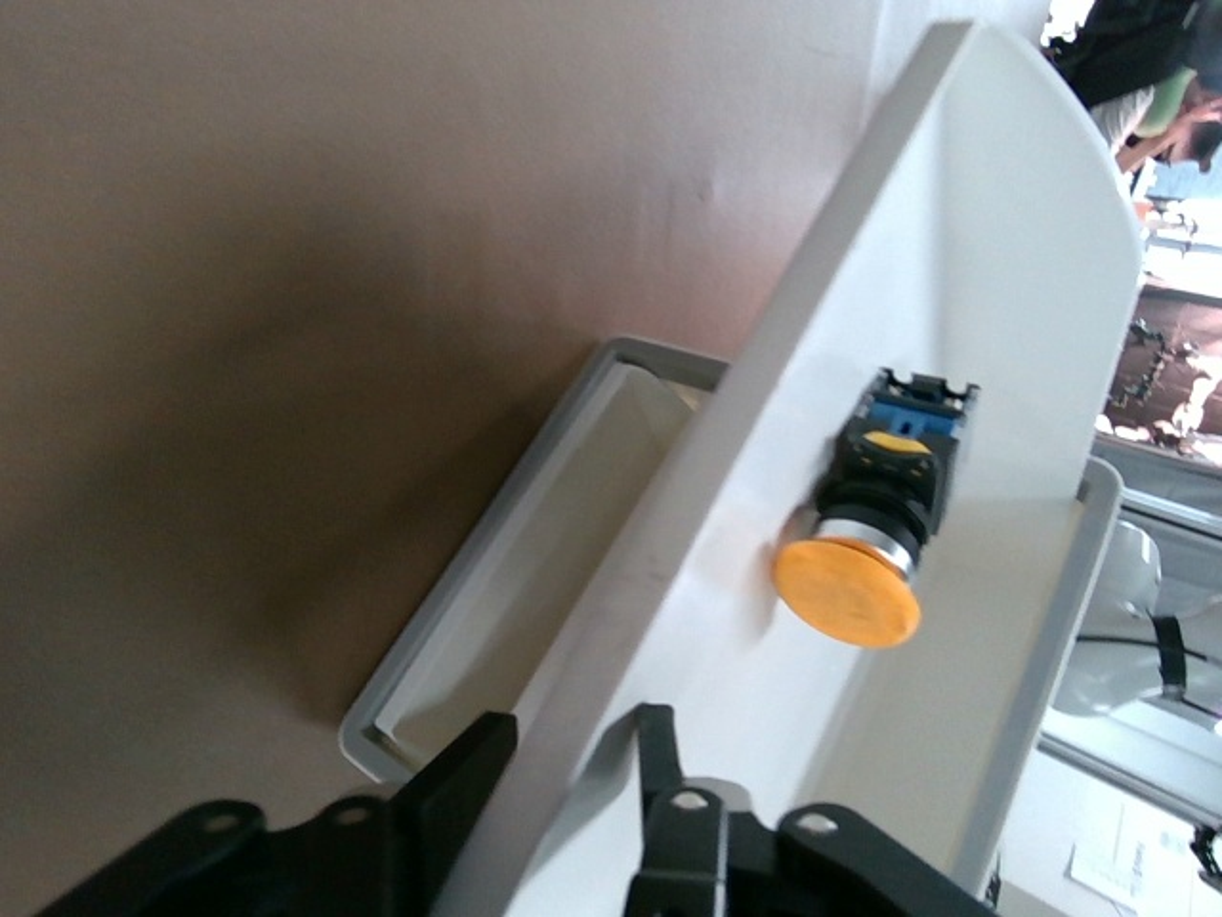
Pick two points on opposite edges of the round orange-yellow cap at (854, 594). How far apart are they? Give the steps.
Physical size ≈ 4.2 cm
Edge pixels: (777, 556), (917, 626)
Apparent size = √((917 - 777)² + (626 - 556)²) = 157 px
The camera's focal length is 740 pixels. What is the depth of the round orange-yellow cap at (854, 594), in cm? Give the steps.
Distance from the camera = focal length · physical size / apparent size = 740 · 4.2 / 157 = 19.8 cm
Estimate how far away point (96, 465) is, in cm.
24.9
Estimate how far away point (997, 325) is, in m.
0.299
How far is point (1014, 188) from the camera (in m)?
0.251
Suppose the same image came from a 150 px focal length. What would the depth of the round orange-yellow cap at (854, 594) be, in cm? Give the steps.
Distance from the camera = focal length · physical size / apparent size = 150 · 4.2 / 157 = 4.0 cm
